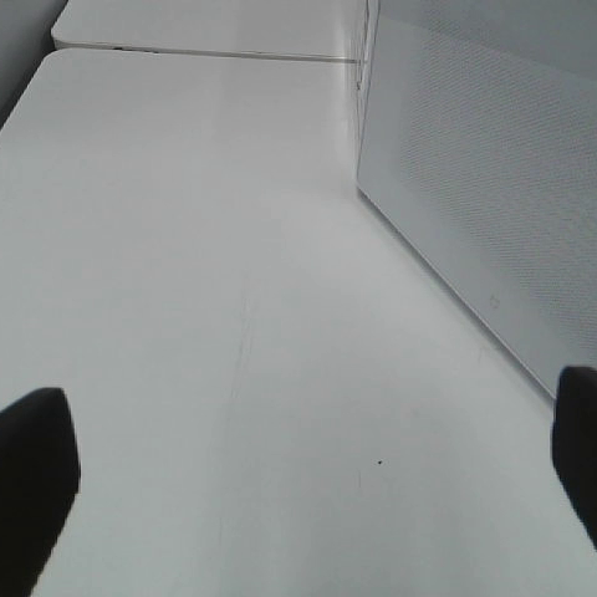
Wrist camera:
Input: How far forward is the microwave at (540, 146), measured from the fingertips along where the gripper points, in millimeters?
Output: Ignoring sideways offset, the microwave at (540, 146) is ahead of the fingertips along the gripper's pointing direction by 241 mm.
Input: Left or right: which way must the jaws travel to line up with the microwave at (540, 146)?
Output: The microwave at (540, 146) lies to the gripper's right.
